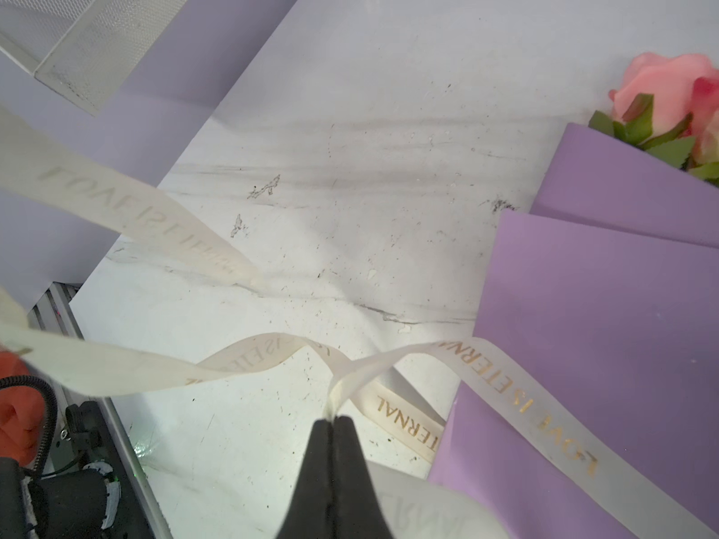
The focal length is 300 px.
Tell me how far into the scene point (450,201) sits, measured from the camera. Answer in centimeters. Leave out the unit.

28.3

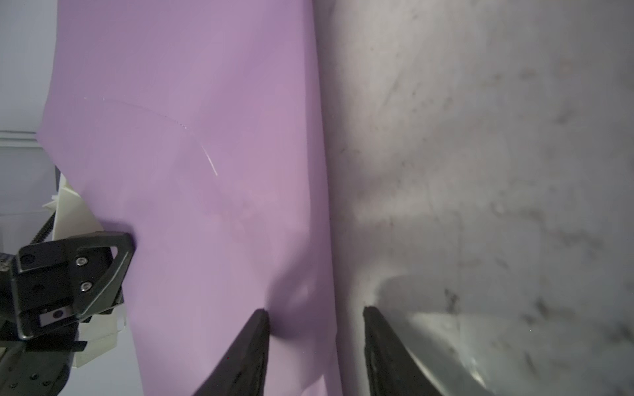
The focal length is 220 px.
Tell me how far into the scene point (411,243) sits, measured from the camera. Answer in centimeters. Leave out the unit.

8.3

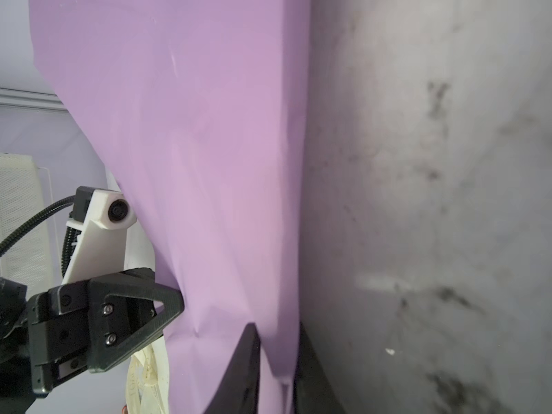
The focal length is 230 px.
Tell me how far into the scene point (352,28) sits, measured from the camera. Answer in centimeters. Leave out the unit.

6.2

